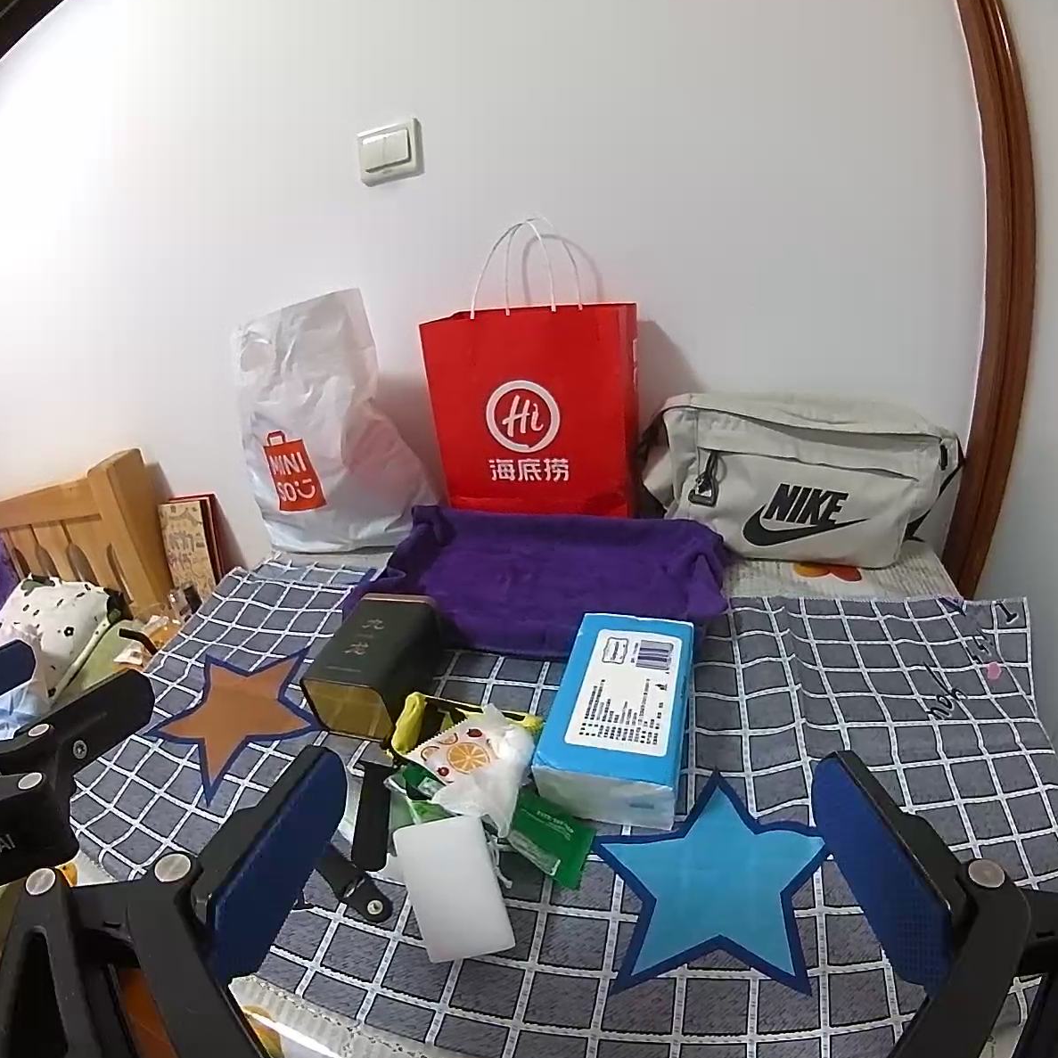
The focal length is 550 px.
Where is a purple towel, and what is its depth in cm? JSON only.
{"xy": [512, 585], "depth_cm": 58.3}
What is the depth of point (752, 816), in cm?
33.7
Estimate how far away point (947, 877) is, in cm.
6.1
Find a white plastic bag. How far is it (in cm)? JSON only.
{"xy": [338, 479], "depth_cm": 57.8}
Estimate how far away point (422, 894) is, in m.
0.262
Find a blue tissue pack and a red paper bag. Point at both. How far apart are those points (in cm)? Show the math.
Blue tissue pack: pixel (611, 742), depth ≈ 33.3 cm
Red paper bag: pixel (531, 388), depth ≈ 56.8 cm
Gap in the image plane ≈ 32.5 cm
Depth gap = 56.8 - 33.3 = 23.5 cm
Distance = √(gap in the image plane² + depth gap²) = √(32.5² + 23.5²) = 40.1 cm
